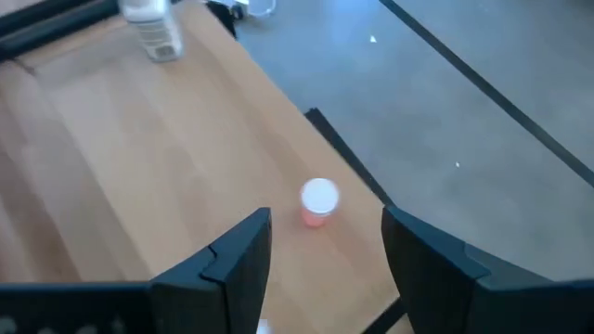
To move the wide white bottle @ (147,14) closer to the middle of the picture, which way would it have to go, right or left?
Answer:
right
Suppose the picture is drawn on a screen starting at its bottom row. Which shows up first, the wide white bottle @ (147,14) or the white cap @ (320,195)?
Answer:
the white cap
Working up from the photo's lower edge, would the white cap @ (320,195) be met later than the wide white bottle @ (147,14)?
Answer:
no
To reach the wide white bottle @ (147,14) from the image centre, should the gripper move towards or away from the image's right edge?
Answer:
away from
